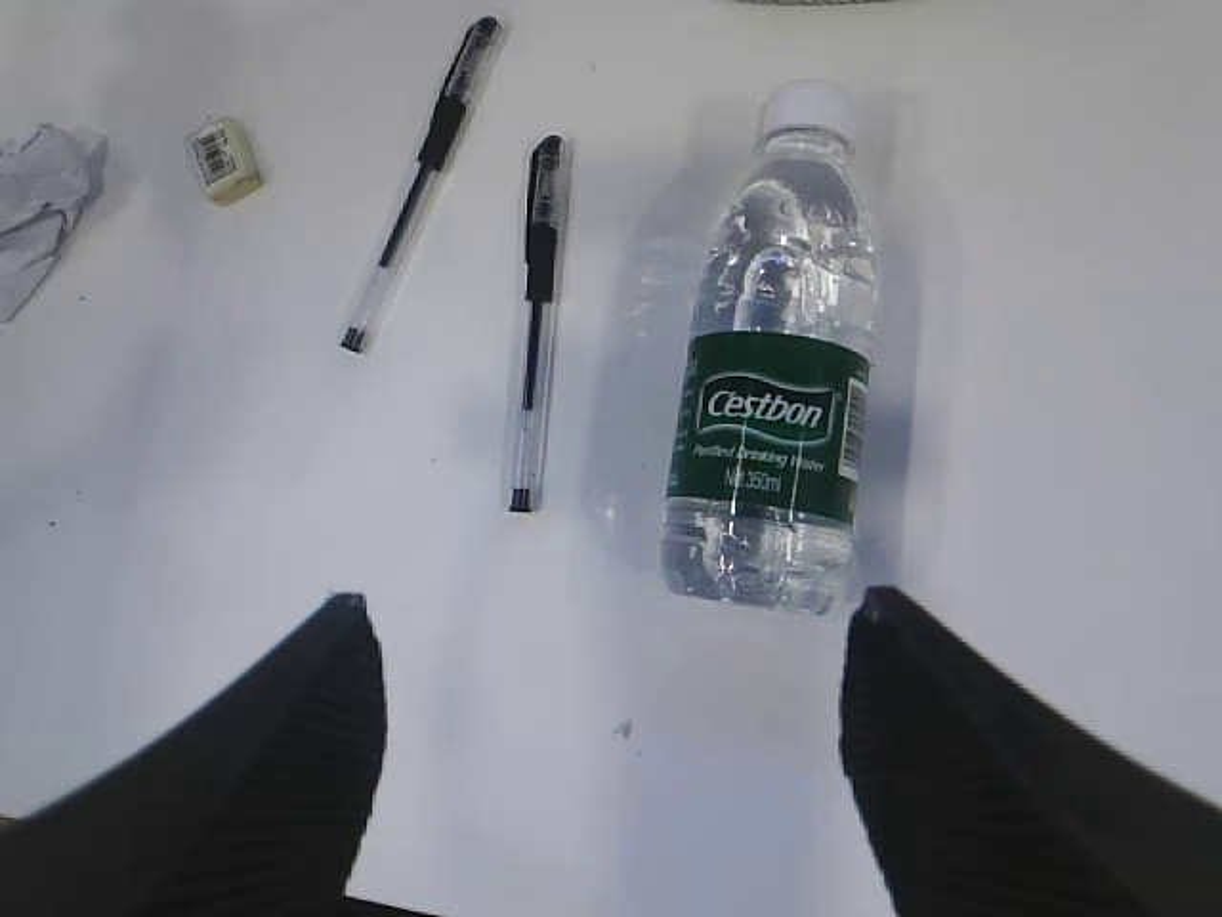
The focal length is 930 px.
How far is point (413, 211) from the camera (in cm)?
38.5
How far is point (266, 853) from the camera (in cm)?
8.4
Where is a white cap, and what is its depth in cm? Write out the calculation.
Position in the image: (808, 104)
Endpoints: (765, 107), (855, 113)
Size in the image = sqrt((855 - 765)**2 + (113 - 107)**2) = 90 px
Physical size ~ 3.0 cm
Distance = focal length * physical size / size in the image = 930 * 3.0 / 90 = 31.0 cm
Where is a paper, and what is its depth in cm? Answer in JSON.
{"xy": [48, 167], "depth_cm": 43.7}
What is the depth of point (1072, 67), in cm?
34.0
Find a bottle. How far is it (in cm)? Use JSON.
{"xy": [760, 486], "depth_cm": 27.7}
